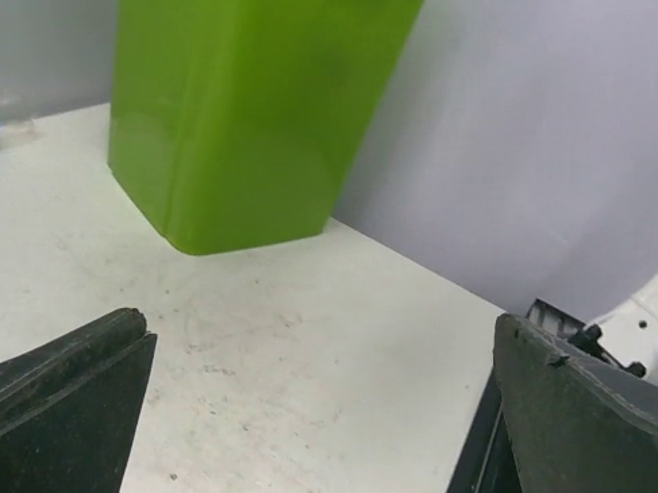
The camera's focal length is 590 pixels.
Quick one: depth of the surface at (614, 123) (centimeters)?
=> roughly 71 cm
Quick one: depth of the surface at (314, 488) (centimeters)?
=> roughly 47 cm
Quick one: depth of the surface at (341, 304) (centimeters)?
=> roughly 69 cm
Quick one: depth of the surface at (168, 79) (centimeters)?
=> roughly 62 cm
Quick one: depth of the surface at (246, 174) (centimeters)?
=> roughly 64 cm
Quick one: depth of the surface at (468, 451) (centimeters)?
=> roughly 56 cm
